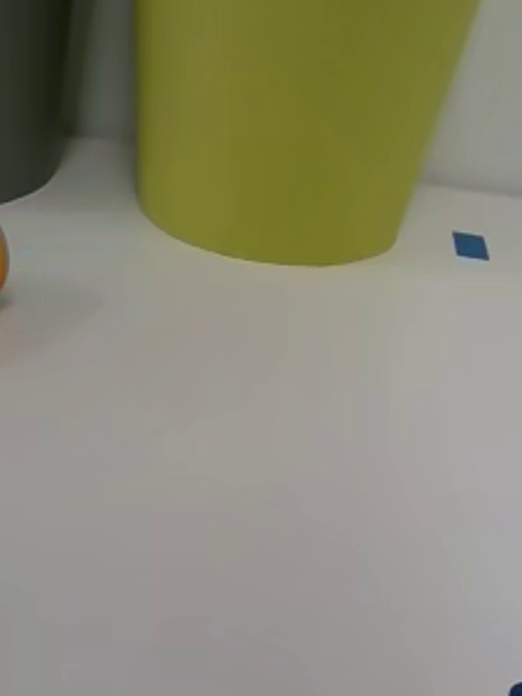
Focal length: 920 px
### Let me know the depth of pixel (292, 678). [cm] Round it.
Depth: 25 cm.

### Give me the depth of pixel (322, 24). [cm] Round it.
The depth is 44 cm.

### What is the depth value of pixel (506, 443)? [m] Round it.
Its depth is about 0.38 m.

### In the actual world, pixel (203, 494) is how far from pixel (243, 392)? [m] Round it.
Estimated: 0.07 m.

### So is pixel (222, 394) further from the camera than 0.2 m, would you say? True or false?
true

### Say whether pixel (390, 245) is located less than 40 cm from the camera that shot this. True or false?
false

